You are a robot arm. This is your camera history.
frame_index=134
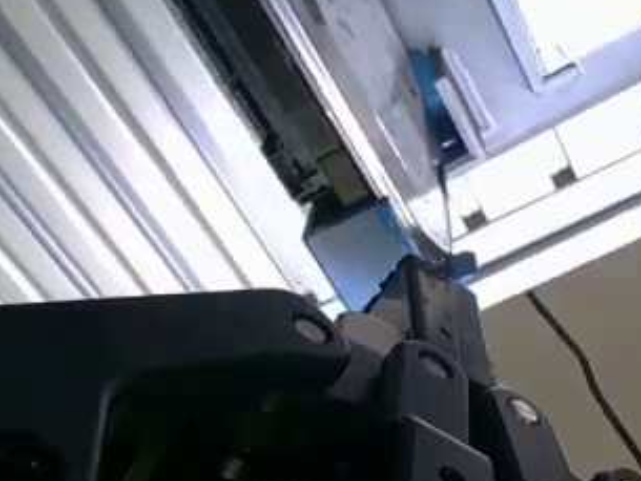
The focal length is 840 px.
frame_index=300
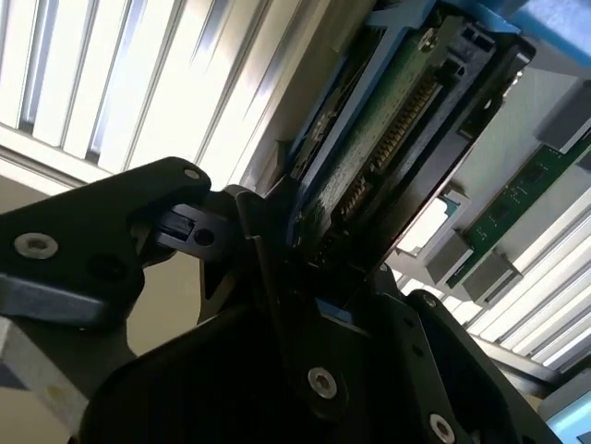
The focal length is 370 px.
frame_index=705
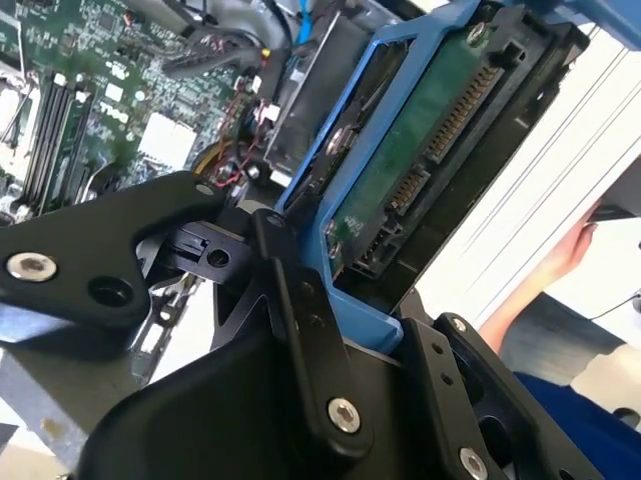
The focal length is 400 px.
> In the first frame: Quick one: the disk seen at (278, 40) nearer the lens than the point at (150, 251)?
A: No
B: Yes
B: Yes
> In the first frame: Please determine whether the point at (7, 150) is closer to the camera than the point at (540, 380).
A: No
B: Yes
B: Yes
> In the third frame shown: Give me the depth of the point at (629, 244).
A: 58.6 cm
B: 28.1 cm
A: 58.6 cm
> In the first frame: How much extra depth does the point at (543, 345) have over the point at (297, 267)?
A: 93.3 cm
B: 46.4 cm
A: 93.3 cm
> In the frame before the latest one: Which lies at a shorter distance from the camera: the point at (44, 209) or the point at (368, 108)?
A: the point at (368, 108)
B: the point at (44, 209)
B: the point at (44, 209)
